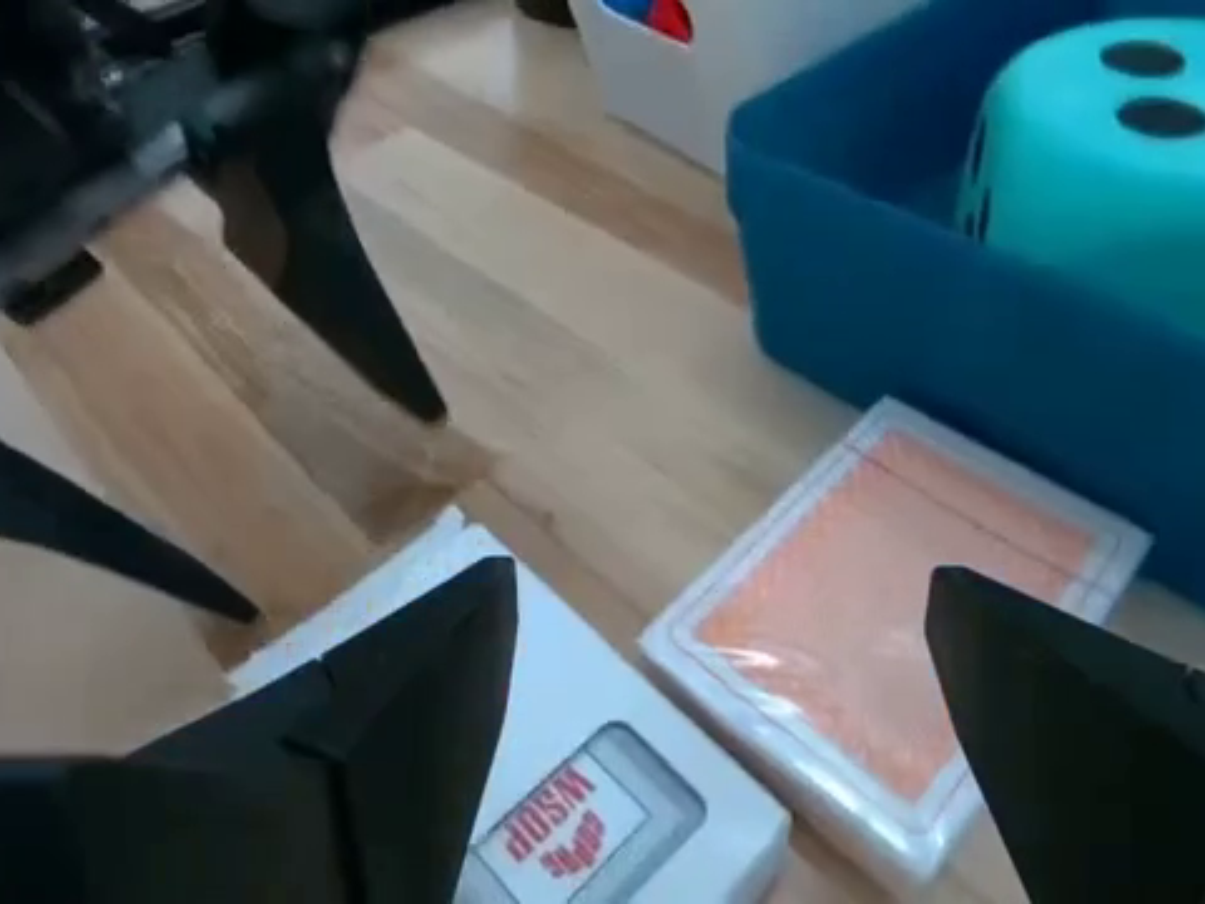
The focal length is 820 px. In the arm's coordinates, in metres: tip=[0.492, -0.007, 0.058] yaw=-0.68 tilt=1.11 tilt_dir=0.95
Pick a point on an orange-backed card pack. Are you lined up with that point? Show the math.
Orange-backed card pack: at (789, 644)
Going straight down, the gripper lands at: (735, 748)
Gap right in the picture ≈ 0.011 m
Gap up in the picture ≈ 0.021 m
Picture right, in the arm's axes = (cos(yaw), sin(yaw)) = (cos(-0.68), sin(-0.68)) = (0.778, -0.629)
Picture up, in the arm's axes = (-sin(yaw), cos(yaw)) = (0.629, 0.778)
Move = gap right · picture right + gap up · picture up = 0.011 · (0.778, -0.629) + 0.021 · (0.629, 0.778) = (0.022, 0.009) m
Goal = tip + move = (0.492, -0.007) + (0.022, 0.009) = (0.514, 0.002) m
Distance to move = √(0.022² + 0.009²) = 0.024 m
Lined up (within 0.02 m)? 0.024 ≥ 0.02, so no
